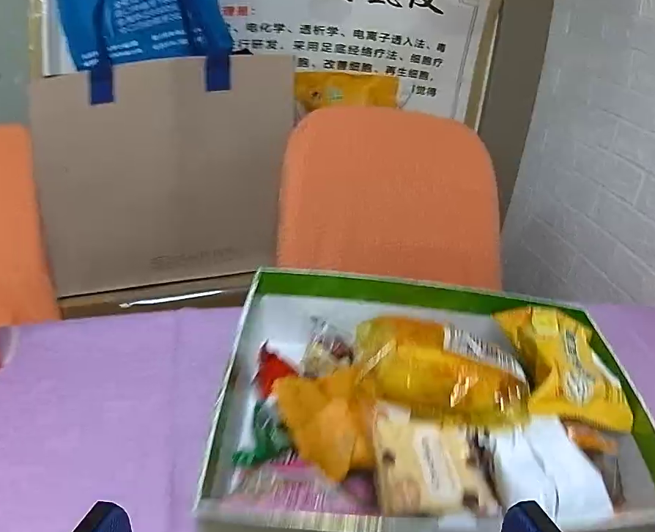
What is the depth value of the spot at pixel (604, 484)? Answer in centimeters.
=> Approximately 20.7 cm
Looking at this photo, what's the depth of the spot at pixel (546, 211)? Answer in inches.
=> Approximately 38.3 in
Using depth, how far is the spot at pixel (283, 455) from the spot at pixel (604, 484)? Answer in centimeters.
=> Approximately 19.2 cm
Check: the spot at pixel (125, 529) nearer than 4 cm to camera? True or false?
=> False
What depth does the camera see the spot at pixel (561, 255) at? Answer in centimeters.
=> Approximately 91.9 cm
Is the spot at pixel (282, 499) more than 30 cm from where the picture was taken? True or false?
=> False
